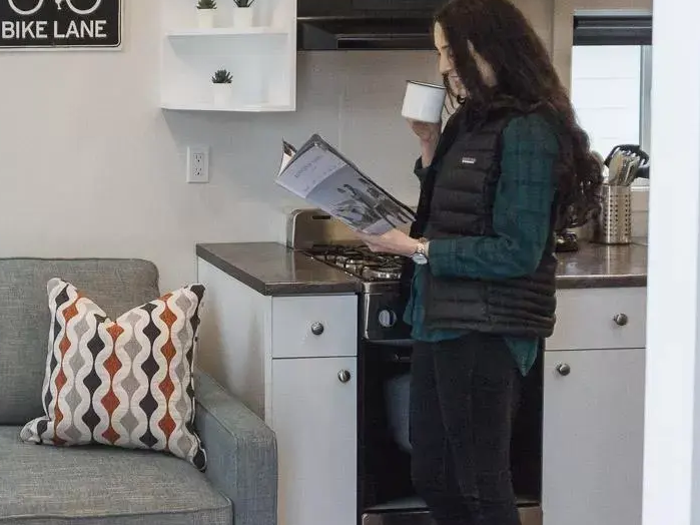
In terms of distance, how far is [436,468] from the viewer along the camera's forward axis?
3.52 metres

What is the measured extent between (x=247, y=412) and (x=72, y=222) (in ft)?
3.40

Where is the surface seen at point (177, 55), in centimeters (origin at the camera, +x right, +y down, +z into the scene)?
(-48, -57, 431)

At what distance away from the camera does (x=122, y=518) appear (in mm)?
3234

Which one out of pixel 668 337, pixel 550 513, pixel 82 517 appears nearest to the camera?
pixel 668 337

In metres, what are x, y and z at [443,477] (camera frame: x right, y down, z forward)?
(0.21, 0.48, 3.52)

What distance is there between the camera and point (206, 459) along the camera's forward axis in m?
3.60

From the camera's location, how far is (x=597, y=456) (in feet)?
13.0

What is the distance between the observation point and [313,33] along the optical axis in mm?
4081

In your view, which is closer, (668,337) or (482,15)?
(668,337)

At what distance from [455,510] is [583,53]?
5.30 ft

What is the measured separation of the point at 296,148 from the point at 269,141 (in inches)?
3.2

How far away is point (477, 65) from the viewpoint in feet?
10.9

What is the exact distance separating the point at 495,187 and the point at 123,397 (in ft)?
3.30

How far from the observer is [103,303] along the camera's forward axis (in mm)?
4062

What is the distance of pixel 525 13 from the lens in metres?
4.54

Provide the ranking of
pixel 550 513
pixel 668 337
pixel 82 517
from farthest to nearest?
pixel 550 513 → pixel 82 517 → pixel 668 337

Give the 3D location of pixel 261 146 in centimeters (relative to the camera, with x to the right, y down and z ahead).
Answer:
(-25, -33, 445)

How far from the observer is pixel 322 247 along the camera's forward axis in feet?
14.2

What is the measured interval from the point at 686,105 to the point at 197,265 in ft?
11.5

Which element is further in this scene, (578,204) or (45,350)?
(45,350)

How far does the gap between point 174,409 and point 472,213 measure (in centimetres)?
85
